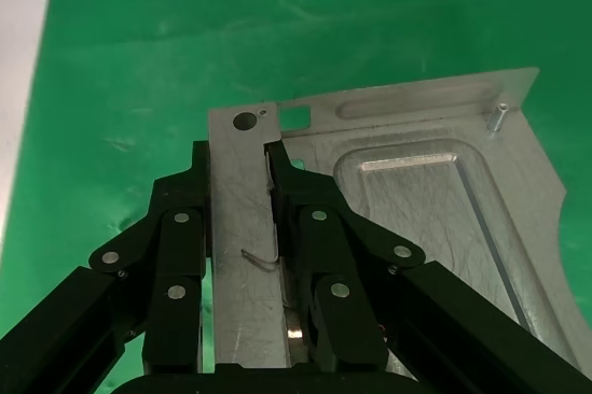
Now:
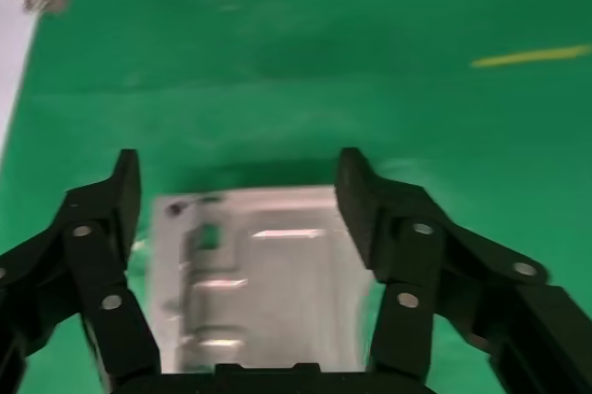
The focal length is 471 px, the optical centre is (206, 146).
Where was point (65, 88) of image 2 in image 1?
[90, 39]
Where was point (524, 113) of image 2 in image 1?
out of view
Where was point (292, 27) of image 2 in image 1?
out of view
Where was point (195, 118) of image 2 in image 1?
[240, 63]
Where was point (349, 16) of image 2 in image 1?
out of view
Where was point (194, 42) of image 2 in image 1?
out of view
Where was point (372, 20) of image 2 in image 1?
out of view
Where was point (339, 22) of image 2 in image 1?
out of view
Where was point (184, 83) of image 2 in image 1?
[225, 24]
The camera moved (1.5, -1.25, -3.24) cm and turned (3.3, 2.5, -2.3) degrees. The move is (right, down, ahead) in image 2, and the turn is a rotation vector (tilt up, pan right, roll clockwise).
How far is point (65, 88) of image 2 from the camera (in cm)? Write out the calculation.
Match in image 1: (90, 39)
Lens distortion: small
Corrected for the turn = (90, 39) rotated by (-3.3, -2.5, 2.3) degrees = (73, 61)
Parallax in y = 61 - 88 = -27 px
Pixels from centre = 61 - 146 = -85 px
Depth = (focal length * move down - pixels from centre * move ahead) / parallax = (471 * (-1.25) - (-85) * (-3.24)) / (-27) = (-588.75 - 275.4) / (-27) = -864.15 / (-27) = 32.0 cm
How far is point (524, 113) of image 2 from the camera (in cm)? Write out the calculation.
Match in image 1: out of view, so can't triangulate
Depth by eye ≈ 24.3 cm
